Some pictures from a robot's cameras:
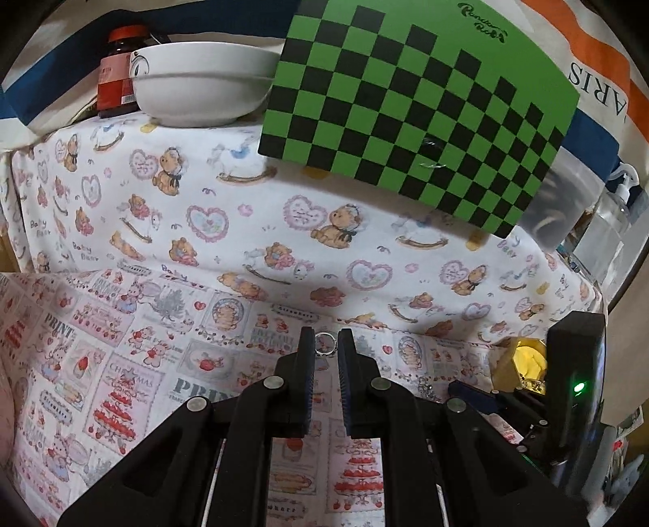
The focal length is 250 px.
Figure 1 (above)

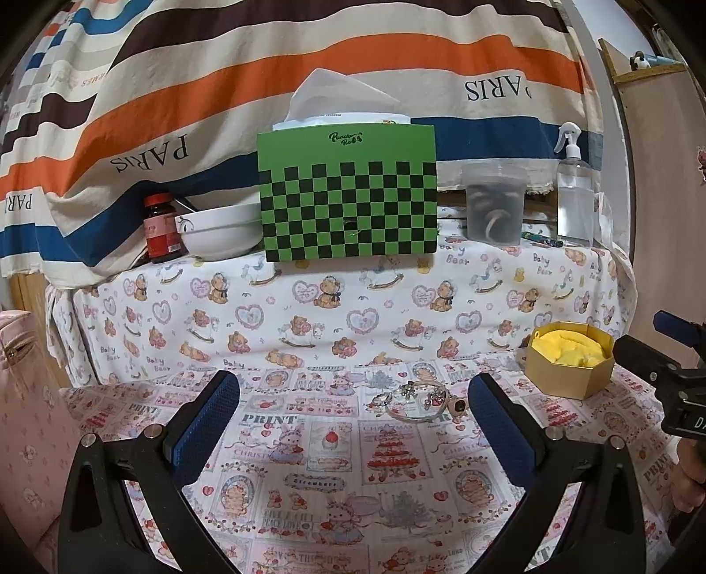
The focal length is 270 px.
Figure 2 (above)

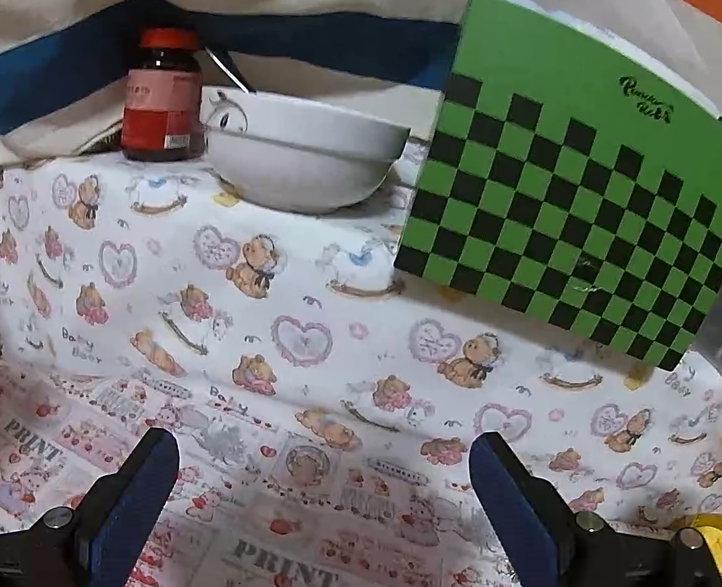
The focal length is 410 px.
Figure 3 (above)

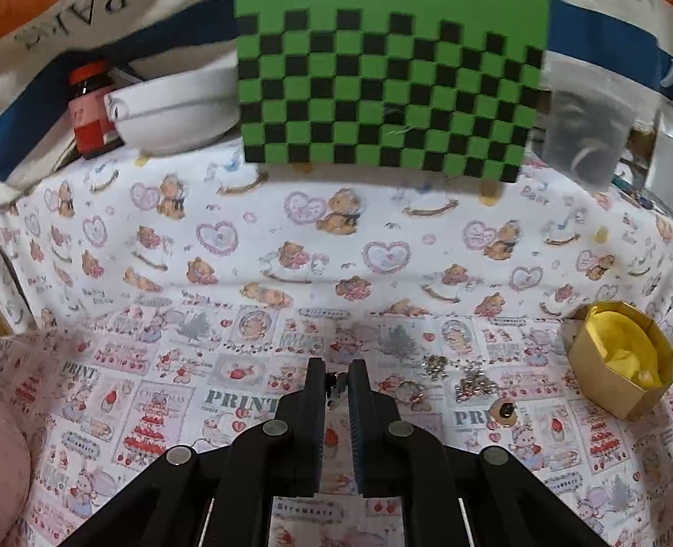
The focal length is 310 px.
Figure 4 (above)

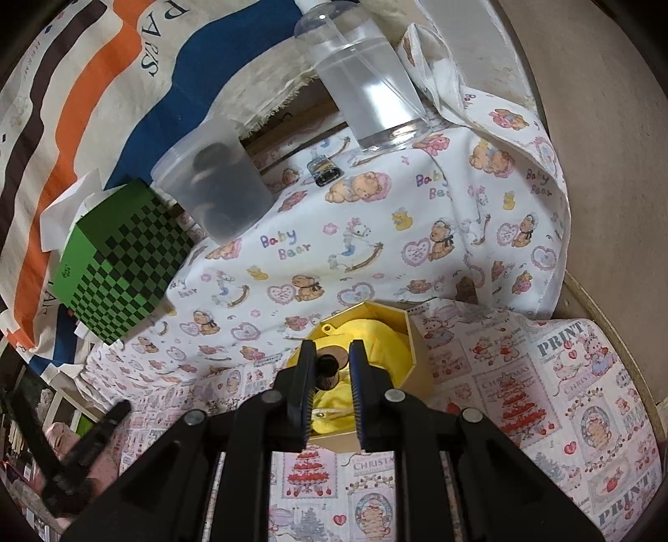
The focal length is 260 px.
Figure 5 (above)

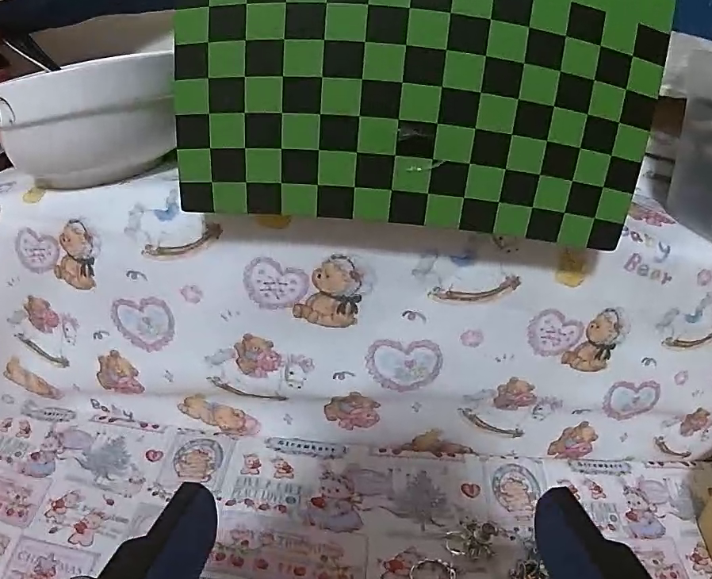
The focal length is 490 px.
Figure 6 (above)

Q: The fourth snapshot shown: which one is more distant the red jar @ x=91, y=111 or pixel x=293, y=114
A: the red jar @ x=91, y=111
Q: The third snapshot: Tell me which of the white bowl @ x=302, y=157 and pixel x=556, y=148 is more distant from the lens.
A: the white bowl @ x=302, y=157
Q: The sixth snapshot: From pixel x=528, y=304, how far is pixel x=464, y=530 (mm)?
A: around 114 millimeters
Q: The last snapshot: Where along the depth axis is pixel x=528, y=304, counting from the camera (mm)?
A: around 213 millimeters
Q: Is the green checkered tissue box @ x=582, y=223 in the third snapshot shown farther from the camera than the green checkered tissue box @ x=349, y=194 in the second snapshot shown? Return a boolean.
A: false
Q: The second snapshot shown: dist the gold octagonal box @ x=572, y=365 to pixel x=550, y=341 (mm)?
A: around 93 millimeters
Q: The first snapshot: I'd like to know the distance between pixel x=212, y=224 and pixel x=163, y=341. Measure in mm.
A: around 99 millimeters
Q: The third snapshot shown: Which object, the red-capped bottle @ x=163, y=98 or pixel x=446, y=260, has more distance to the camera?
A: the red-capped bottle @ x=163, y=98
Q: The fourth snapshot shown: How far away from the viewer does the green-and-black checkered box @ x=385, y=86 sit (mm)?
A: around 142 millimeters
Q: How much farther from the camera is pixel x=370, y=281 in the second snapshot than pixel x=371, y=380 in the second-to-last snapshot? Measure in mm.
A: 206 millimeters
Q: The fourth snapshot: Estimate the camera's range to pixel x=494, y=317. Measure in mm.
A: around 268 millimeters
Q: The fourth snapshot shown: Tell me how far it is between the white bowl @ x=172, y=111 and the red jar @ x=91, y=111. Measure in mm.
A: around 142 millimeters
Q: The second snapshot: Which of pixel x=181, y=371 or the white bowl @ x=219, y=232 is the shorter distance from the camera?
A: the white bowl @ x=219, y=232
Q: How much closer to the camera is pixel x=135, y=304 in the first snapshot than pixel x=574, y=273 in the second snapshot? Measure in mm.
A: 113 millimeters
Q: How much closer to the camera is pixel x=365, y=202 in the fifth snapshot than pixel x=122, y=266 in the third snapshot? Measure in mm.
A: 49 millimeters
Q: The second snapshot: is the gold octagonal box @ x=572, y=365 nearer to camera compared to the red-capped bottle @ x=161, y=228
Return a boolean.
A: true
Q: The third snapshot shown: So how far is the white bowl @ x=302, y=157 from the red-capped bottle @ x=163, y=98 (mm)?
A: around 138 millimeters
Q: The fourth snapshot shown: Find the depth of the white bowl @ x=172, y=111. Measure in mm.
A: around 163 millimeters
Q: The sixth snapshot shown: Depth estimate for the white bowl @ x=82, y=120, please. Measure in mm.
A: around 176 millimeters
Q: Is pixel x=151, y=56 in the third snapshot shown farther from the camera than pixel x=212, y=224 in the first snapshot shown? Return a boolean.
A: true
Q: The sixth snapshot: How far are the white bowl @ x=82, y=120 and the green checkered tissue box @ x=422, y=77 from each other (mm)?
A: around 139 millimeters
